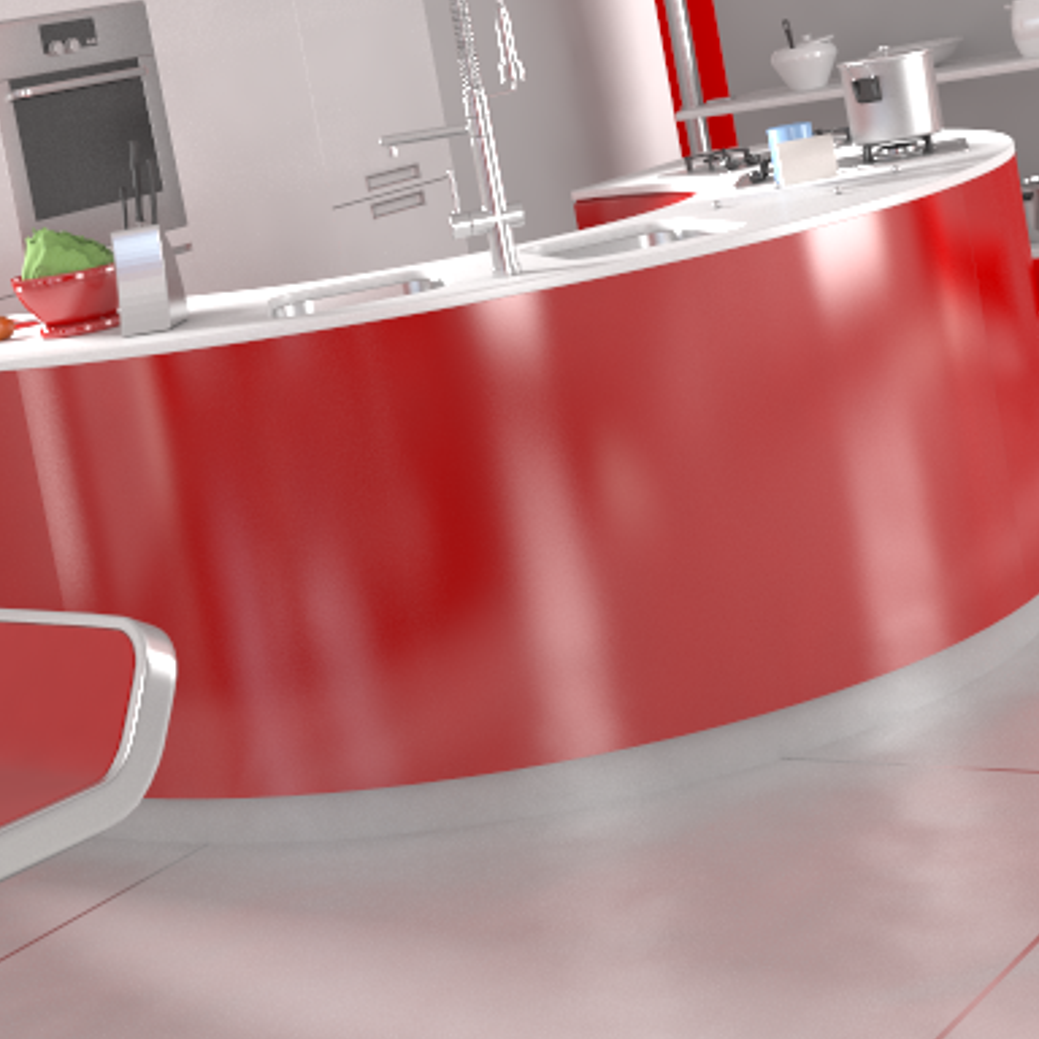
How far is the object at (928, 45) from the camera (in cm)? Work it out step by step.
Edges: (864, 55), (959, 48)
True size: about 27.7 cm
Apparent size = sqrt((959 - 864)^2 + (55 - 48)^2) = 95 px
Focal length: about 2400 px
Distance = focal length * true size / apparent size = 2400 * 27.7 / 95 = 699.8 cm
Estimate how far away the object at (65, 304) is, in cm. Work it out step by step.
Edges: (12, 291), (116, 273)
True size: about 19.3 cm
Apparent size = sqrt((116 - 12)^2 + (291 - 273)^2) = 106 px
Distance = focal length * true size / apparent size = 2400 * 19.3 / 106 = 437.0 cm
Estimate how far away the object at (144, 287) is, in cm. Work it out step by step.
Edges: (137, 225), (159, 332)
True size: about 18.9 cm
Apparent size = sqrt((159 - 137)^2 + (332 - 225)^2) = 109 px
Distance = focal length * true size / apparent size = 2400 * 18.9 / 109 = 416.1 cm
